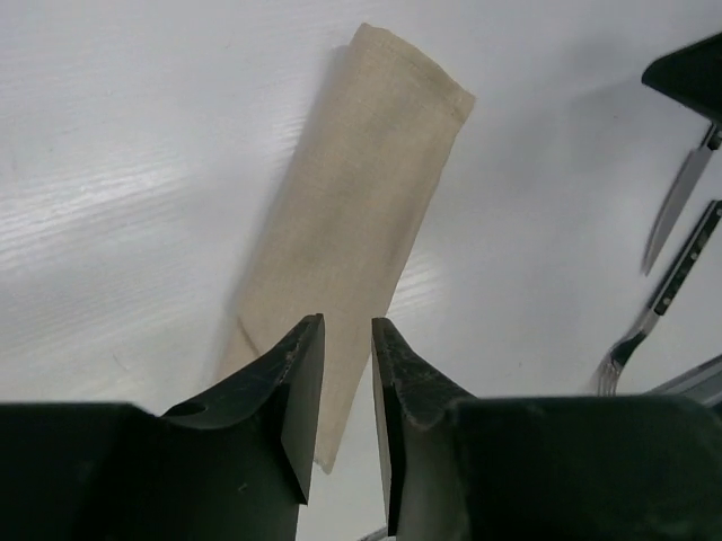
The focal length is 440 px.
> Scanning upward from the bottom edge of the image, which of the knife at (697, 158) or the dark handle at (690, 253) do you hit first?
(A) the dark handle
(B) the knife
A
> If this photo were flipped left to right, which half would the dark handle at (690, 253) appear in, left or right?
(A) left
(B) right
A
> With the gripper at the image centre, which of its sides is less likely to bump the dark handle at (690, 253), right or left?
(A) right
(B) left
B
